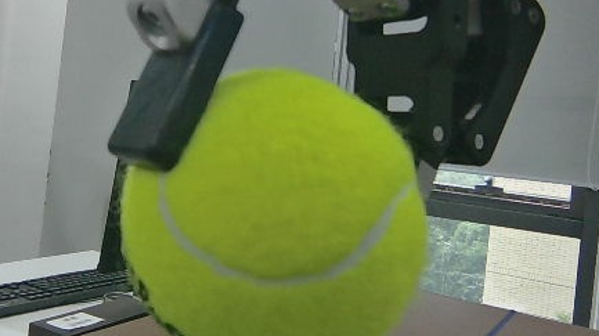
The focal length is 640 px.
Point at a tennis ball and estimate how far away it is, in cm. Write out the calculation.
Pixel: (277, 248)
Edge pixels: (172, 333), (390, 123)
Apparent size = √((390 − 172)² + (333 − 123)²) = 303 px
Real size ≈ 6.6 cm
Distance = focal length × real size ÷ apparent size = 640 × 6.6 ÷ 303 = 13.9 cm
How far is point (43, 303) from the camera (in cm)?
123.4
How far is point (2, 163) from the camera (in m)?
2.45
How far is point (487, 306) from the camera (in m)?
1.20
